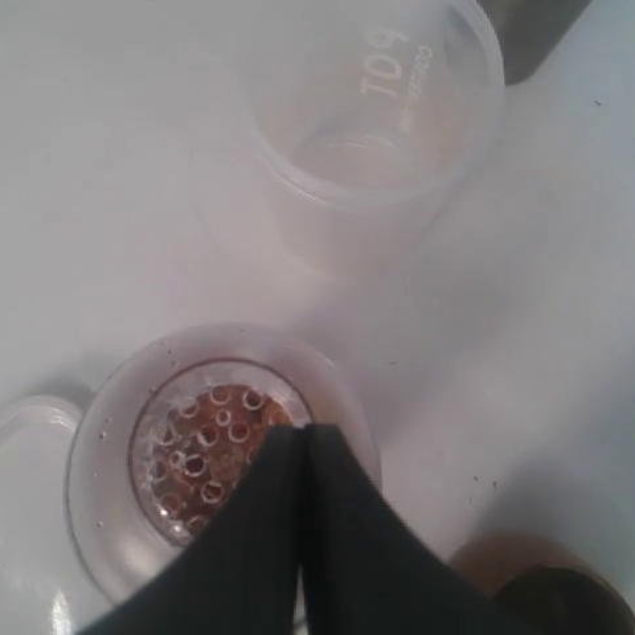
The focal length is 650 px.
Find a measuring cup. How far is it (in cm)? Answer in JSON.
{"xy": [375, 98], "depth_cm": 33.5}
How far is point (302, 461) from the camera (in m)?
0.100
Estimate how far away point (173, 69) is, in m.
0.393
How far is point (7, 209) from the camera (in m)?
0.373
